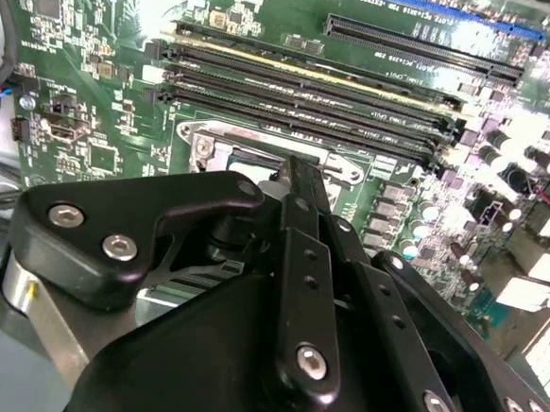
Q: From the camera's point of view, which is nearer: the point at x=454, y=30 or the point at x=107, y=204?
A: point at x=107, y=204
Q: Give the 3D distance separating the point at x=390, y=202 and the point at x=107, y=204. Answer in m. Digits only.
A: 0.161
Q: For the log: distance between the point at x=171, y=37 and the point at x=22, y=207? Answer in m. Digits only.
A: 0.122
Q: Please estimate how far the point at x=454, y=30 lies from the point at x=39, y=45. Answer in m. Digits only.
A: 0.203
